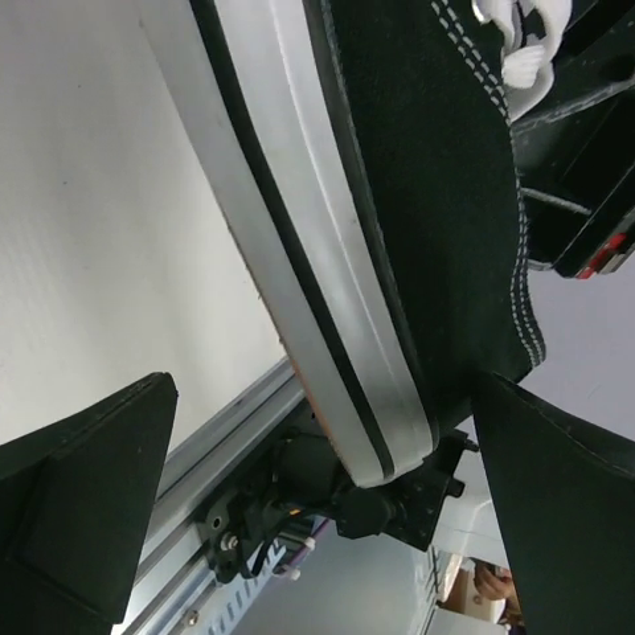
Looking at this frame, how far are the fingertips from the black-and-white sneaker seen at (347, 122)? Answer: Approx. 3.1 inches.
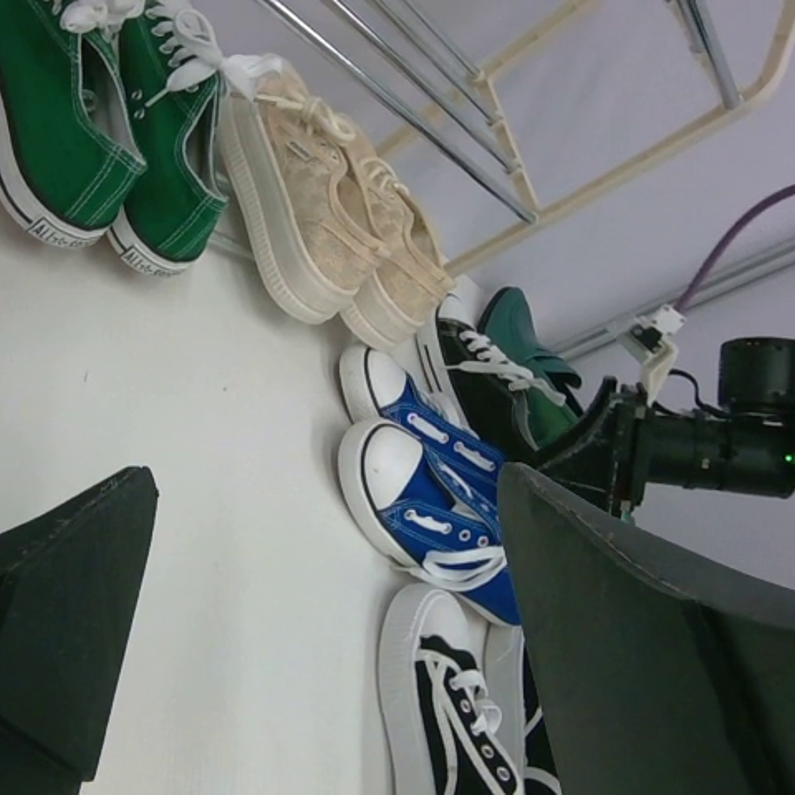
Looking at this frame, how far are the fingertips from the beige sneaker seen at (298, 186)? Answer: Approx. 14.7 inches.
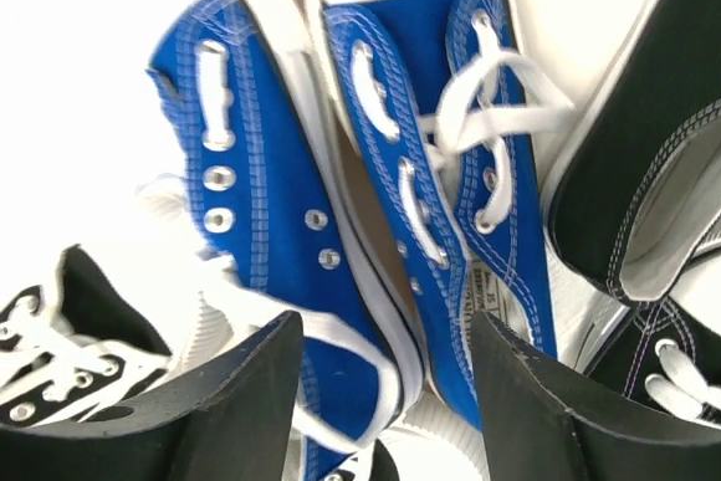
Looking at this frame, how far are the fingertips from the blue sneaker seen at (233, 77)? Answer: Approx. 4.5 inches.
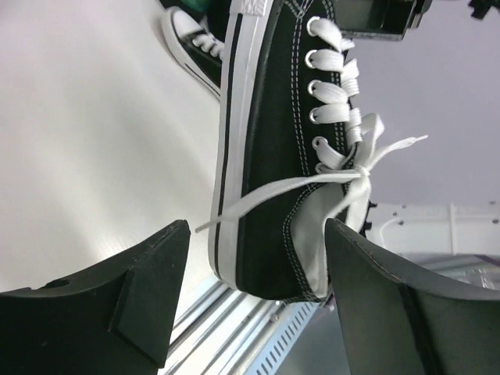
Looking at this frame, how far are the fingertips from the black-and-white sneaker seen at (195, 48)? Answer: Approx. 17.7 inches.
